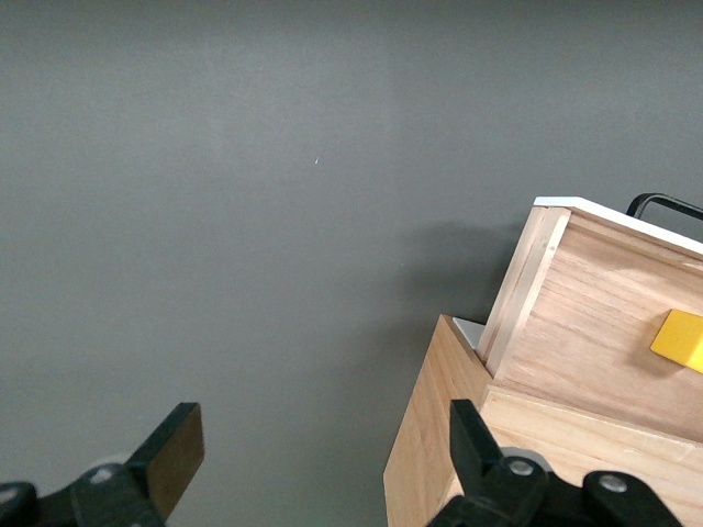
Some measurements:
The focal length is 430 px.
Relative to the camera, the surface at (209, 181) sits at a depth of 0.528 m.
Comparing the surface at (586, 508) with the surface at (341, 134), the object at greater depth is the surface at (341, 134).
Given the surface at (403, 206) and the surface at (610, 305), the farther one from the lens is the surface at (403, 206).
